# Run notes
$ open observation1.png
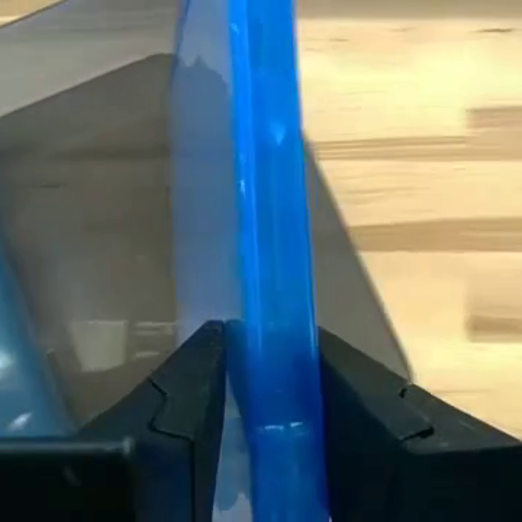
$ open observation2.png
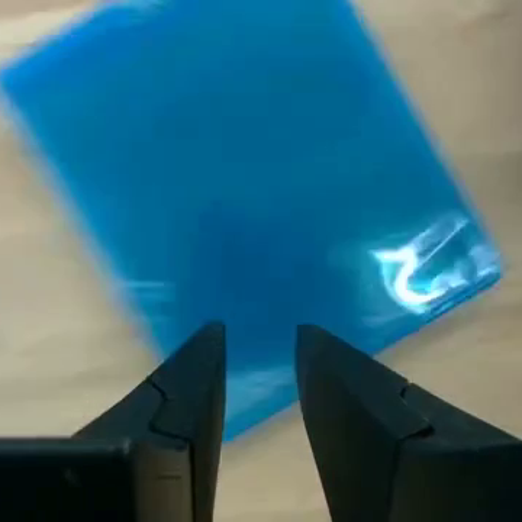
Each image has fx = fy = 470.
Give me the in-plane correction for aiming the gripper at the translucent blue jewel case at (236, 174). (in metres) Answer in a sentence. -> Aiming the tool tip at the translucent blue jewel case at (236, 174) without moving forward requires 0.006m left and 0.024m up.
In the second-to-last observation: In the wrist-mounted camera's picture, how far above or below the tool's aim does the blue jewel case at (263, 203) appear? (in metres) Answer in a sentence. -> The up/down offset of the blue jewel case at (263, 203) from the tool axis, in the gripper's frame, is 0.036m up.
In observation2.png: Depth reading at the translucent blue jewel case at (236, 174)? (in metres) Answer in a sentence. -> From where the picture was taken, the translucent blue jewel case at (236, 174) is about 0.195m away.
